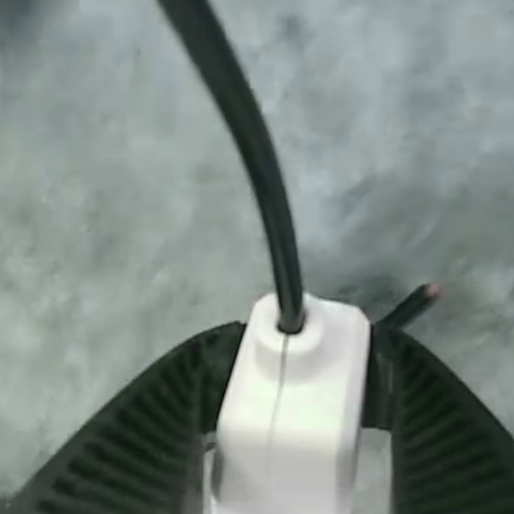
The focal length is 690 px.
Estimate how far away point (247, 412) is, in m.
0.105
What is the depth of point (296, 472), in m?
0.104
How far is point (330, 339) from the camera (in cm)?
11.2
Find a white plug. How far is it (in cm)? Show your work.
Pixel: (287, 433)
Edge pixels: (217, 439), (357, 454)
Size in pixels = sqrt((357 - 217)^2 + (454 - 439)^2) = 141 px
Actual size: about 2.1 cm
Distance = focal length * actual size / size in pixels = 690 * 2.1 / 141 = 10.3 cm
